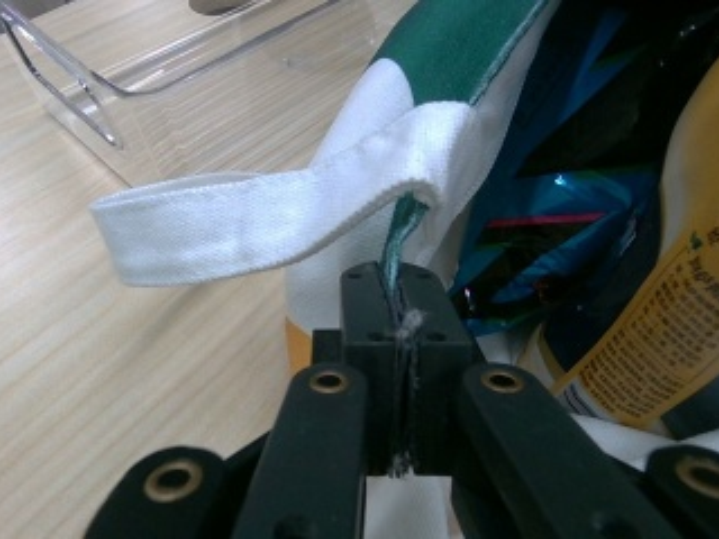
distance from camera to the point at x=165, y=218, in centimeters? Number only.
9.3
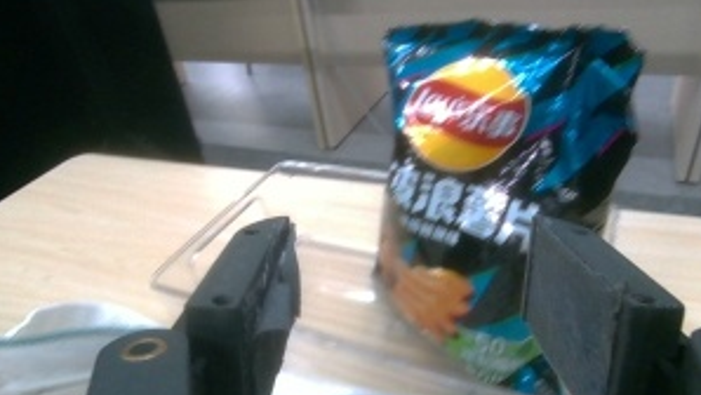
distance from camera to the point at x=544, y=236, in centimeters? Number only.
9.2
